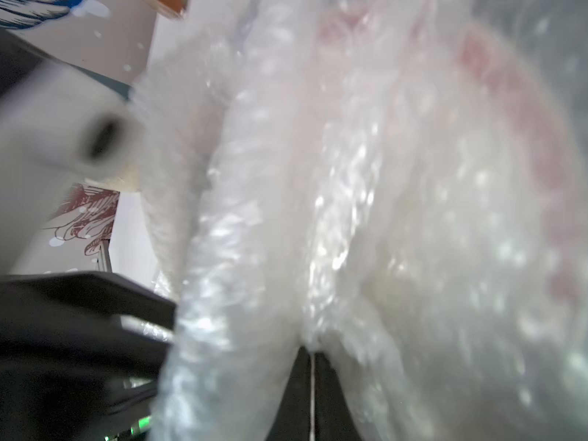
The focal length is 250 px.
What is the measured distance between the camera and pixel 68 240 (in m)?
0.480

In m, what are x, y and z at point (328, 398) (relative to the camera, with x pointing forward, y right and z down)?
(0.068, 0.010, 0.046)

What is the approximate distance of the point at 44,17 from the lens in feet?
1.088

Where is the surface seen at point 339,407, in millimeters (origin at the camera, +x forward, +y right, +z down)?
(65, 12, 46)

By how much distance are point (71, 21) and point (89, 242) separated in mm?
333

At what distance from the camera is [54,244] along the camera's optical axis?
47.3 centimetres

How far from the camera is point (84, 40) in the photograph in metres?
0.357

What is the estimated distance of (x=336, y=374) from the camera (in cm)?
7.9

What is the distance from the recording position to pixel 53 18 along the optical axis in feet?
1.101

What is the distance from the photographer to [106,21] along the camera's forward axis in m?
0.357

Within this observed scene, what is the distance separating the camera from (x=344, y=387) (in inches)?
3.38

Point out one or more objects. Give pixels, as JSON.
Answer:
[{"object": "bubble wrap", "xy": [344, 191]}]
